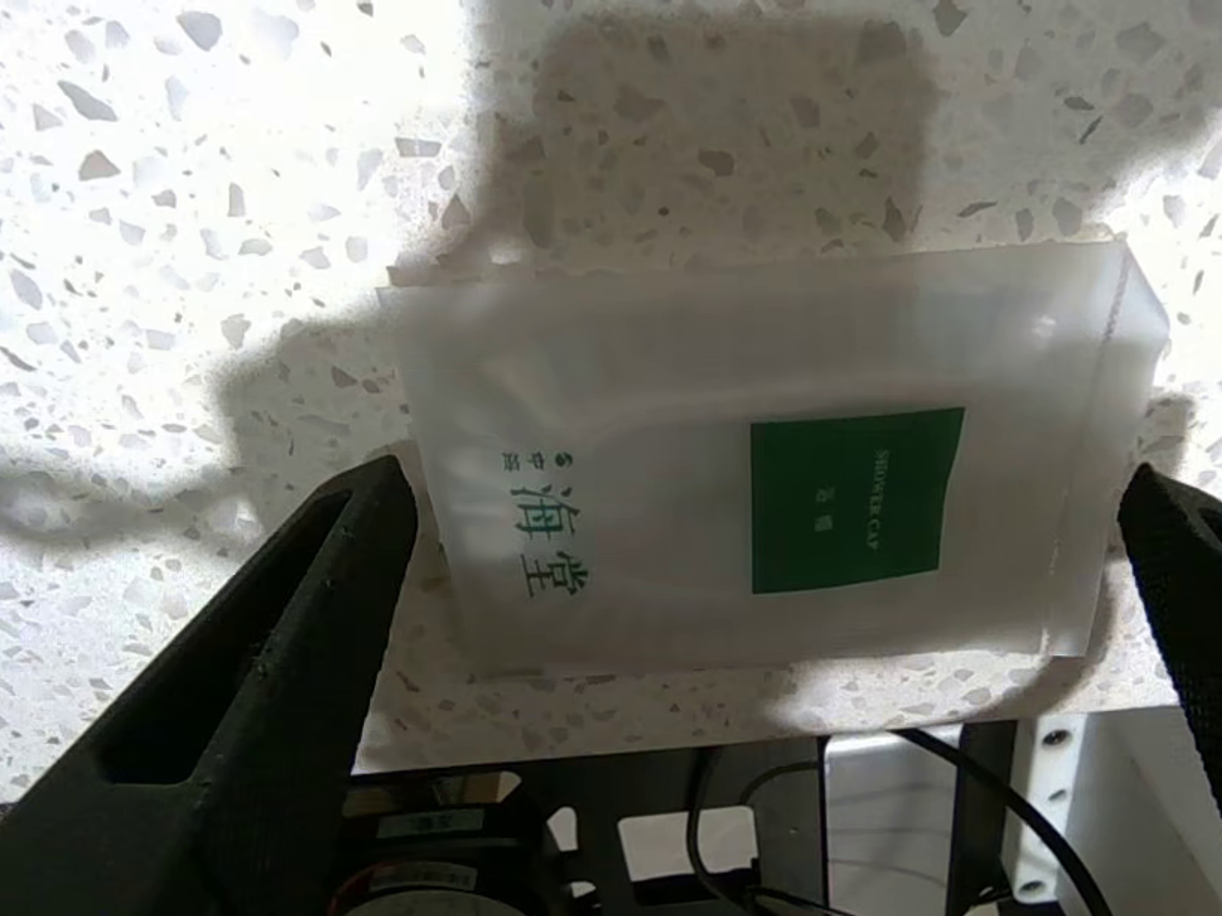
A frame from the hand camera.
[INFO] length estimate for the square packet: 9.8 centimetres
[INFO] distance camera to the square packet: 13.2 centimetres
